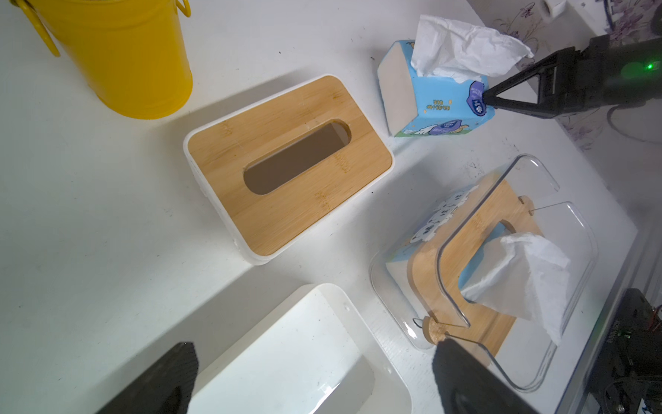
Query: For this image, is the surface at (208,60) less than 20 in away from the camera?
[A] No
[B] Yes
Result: [B] Yes
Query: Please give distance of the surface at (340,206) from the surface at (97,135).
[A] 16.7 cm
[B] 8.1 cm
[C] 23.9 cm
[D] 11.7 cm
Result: [C] 23.9 cm
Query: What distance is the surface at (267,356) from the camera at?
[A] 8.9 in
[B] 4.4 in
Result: [A] 8.9 in
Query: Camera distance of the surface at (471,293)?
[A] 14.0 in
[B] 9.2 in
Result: [B] 9.2 in
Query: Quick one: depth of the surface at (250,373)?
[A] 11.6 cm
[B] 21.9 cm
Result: [B] 21.9 cm
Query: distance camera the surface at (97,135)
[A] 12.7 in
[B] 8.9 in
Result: [B] 8.9 in
